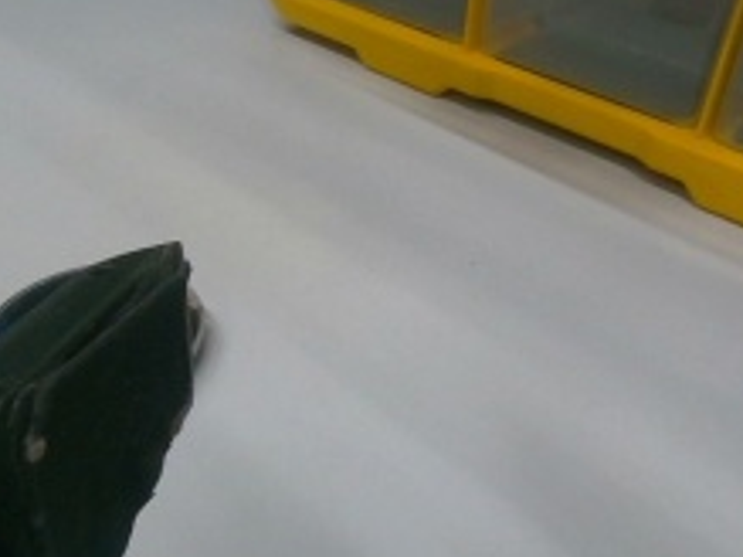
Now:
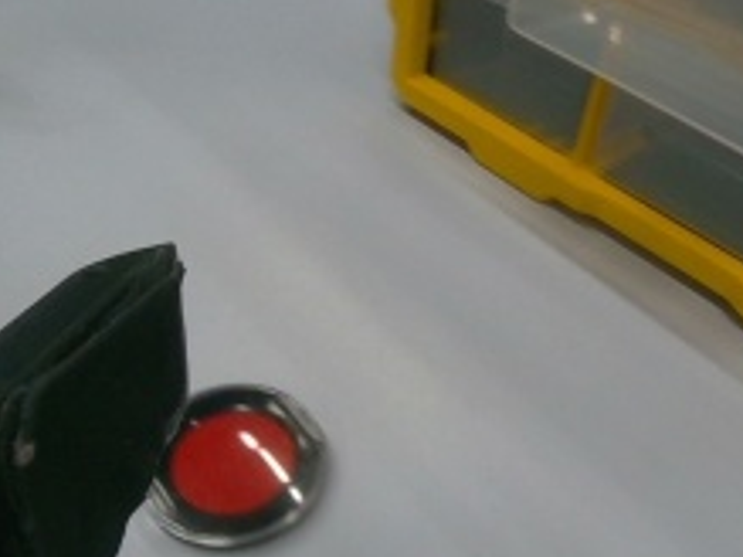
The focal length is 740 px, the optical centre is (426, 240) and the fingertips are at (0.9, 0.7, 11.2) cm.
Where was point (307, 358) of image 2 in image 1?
[213, 254]
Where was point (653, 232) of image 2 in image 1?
[552, 101]
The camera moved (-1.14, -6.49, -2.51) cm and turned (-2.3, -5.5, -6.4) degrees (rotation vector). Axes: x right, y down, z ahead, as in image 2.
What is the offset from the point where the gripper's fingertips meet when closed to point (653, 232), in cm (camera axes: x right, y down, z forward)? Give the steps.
Same point in image 1: (552, 101)
Lens distortion: small
With the camera's turn undone = (552, 101) rotated by (2.3, 5.5, 6.4) degrees = (645, 86)
Shift in y = 86 − 232 = -146 px
Pixels from centre = 86 − 240 = -154 px
Depth = (focal length × move down − pixels from centre × move ahead) / shift = (740 × (-6.49) − (-154) × (-2.51)) / (-146) = (-4802.6 − 386.54) / (-146) = -5189.14 / (-146) = 35.5 cm
Right of the camera = (x − centre x) × depth / focal length = (653 − 426) × 35.5 / 740 = 10.9 cm
Down from the camera = (y − centre y) × depth / focal length = (232 − 240) × 35.5 / 740 = -0.4 cm
From the fingertips = (right, down, depth) − fingertips = (10.9, -0.4, 35.5) − (0.9, 0.7, 11.2) = (10.0, -1.1, 24.3) cm
Between the fingers? no
